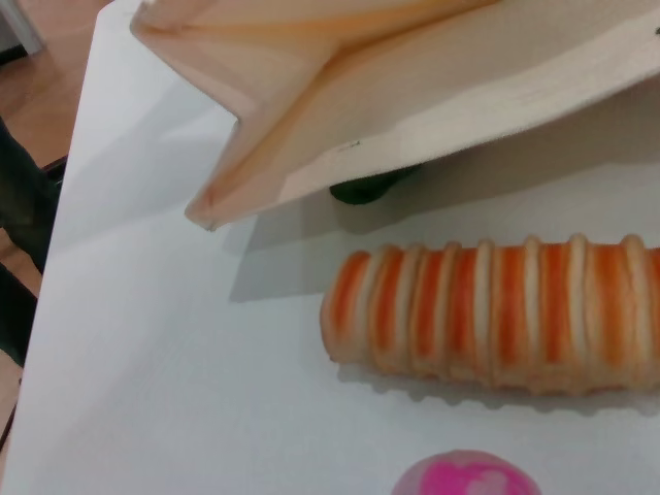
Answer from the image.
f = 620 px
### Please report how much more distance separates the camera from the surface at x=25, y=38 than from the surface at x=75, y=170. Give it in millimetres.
1971

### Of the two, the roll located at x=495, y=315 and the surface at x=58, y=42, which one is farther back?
surface at x=58, y=42

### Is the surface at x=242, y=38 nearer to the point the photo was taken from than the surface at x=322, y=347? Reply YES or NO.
NO

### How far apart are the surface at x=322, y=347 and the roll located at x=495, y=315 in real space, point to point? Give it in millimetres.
100

